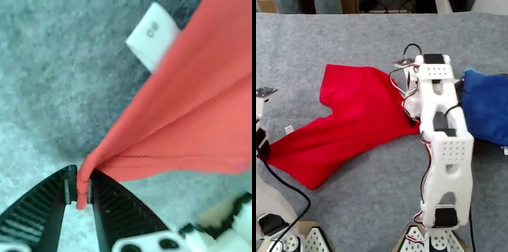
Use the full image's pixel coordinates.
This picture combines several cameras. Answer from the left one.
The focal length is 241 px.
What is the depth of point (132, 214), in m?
0.09
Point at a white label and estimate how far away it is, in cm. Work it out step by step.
Pixel: (154, 35)
Endpoints: (137, 25), (168, 48)
Size in pixels = sqrt((168 - 137)^2 + (48 - 25)^2) = 39 px
Real size ≈ 1.6 cm
Depth = focal length * real size / size in pixels = 241 * 1.6 / 39 = 9.9 cm
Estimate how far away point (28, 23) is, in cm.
8.9
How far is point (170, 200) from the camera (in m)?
0.18
